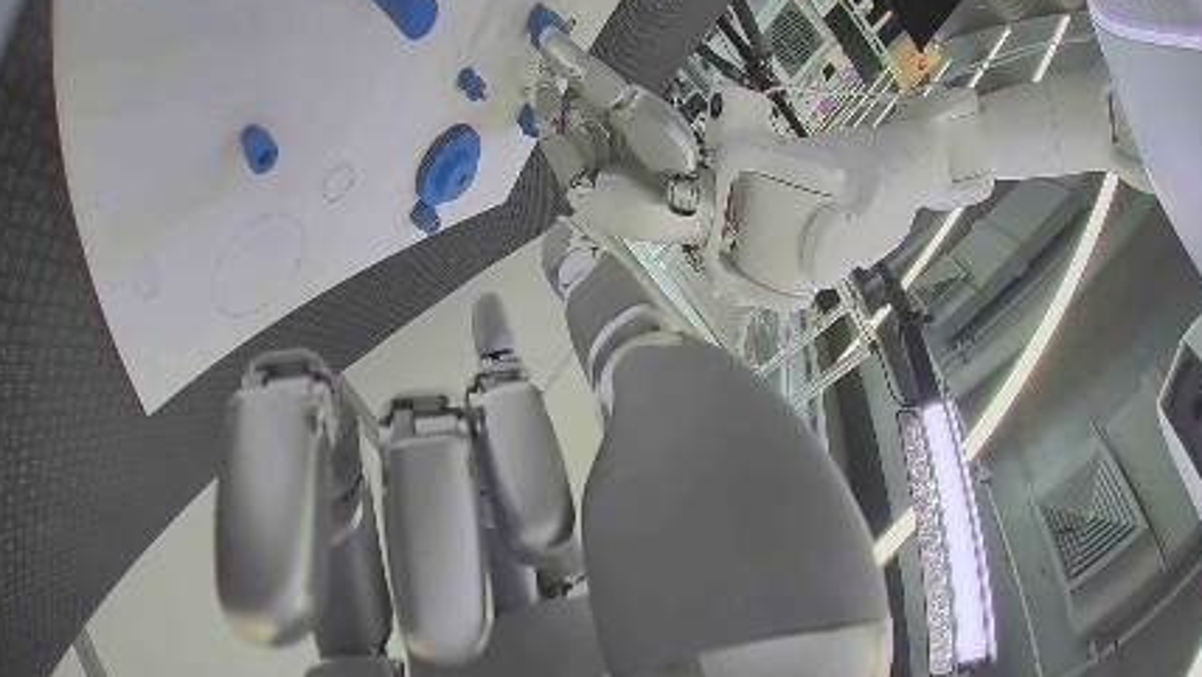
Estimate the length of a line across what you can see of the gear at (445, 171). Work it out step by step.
Actual size ≈ 5.8 cm
Edge pixels: (421, 196), (478, 139)
Apparent size = √((478 - 421)² + (196 - 139)²) = 81 px
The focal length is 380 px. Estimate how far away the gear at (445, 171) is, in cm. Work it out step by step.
Distance = focal length × actual size / apparent size = 380 × 5.8 / 81 = 27.2 cm
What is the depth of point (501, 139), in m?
0.32
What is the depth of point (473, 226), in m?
0.42
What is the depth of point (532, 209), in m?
0.54
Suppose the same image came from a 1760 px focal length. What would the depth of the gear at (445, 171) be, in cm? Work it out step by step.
Distance = focal length × actual size / apparent size = 1760 × 5.8 / 81 = 126.0 cm
